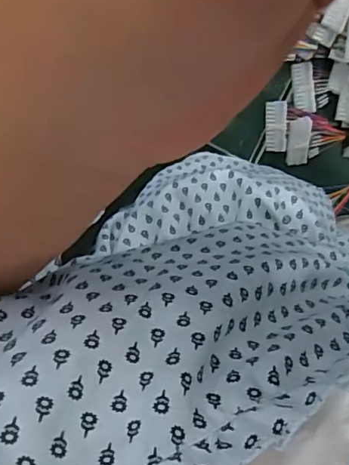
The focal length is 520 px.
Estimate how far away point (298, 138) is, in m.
0.542
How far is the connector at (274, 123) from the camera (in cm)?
55.2
